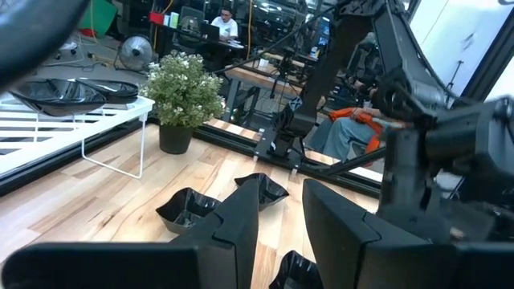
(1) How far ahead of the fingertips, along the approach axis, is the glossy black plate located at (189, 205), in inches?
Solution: 11.0 inches
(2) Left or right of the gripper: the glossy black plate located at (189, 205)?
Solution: left
